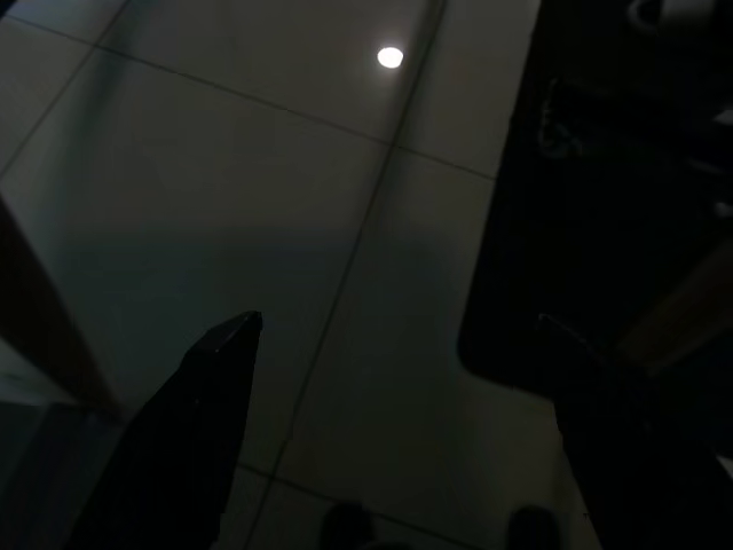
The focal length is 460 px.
How far would I have to move to get from point <540, 499> to point <309, 421> in a straight line in millimeters?
360 mm

Looking at this photo, is point <386, 151> farther from the camera than point <540, 499>?
yes

Give the depth of point <277, 408> relative to the camera. Measure in millimeters.
688 mm

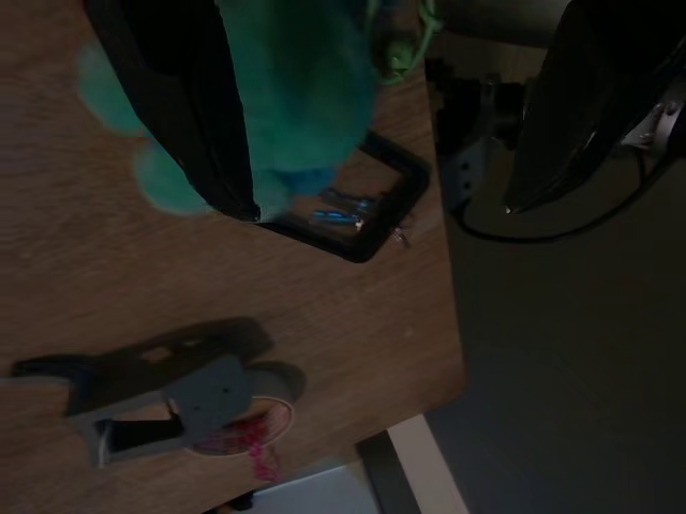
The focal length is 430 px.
How far would I have to move to get from point <264, 374> to point <235, 407> in a straight line in millimeters?
55 mm

Looking at this photo, is point <317, 452> farther from the camera than point <90, 230>?
yes

Give the depth of point <76, 156> relative to the camera. Measure in millimeters.
199 mm

